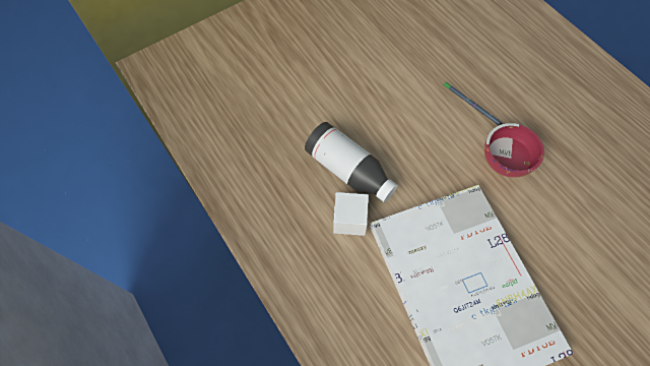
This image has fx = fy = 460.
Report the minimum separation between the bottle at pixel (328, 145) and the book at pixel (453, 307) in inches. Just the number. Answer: 0.8
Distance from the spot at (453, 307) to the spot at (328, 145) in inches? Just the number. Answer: 10.4
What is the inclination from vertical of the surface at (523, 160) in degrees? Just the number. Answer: 90
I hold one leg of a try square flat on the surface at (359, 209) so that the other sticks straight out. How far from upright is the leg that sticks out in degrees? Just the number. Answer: 0
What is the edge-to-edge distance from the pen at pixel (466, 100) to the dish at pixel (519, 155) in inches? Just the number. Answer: 0.4
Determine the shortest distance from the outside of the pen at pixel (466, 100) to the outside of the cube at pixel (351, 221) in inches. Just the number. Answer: 9.5
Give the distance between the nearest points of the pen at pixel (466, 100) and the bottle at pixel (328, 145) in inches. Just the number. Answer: 7.4
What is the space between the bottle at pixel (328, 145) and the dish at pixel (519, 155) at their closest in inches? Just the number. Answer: 5.5
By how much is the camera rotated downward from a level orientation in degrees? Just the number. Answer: 65
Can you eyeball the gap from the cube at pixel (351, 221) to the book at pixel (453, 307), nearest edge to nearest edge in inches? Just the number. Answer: 0.3
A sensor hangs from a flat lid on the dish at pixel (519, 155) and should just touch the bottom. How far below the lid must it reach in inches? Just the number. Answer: 1.0
